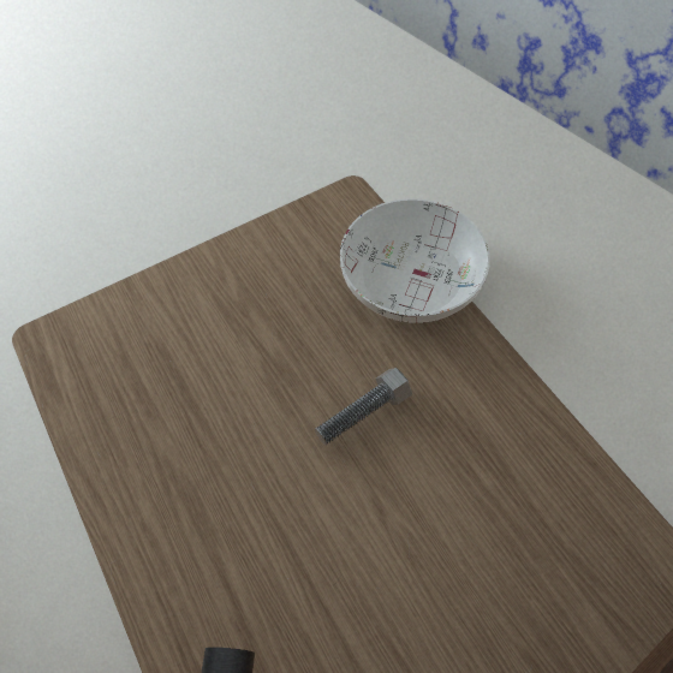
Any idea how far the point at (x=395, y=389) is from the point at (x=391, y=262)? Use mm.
102
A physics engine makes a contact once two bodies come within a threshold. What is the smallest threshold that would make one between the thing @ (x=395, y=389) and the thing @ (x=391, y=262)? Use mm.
31
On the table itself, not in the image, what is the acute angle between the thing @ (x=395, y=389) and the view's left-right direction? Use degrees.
36
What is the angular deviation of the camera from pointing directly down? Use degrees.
32
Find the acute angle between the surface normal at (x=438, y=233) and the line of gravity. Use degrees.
36
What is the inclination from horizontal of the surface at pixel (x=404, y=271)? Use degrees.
0
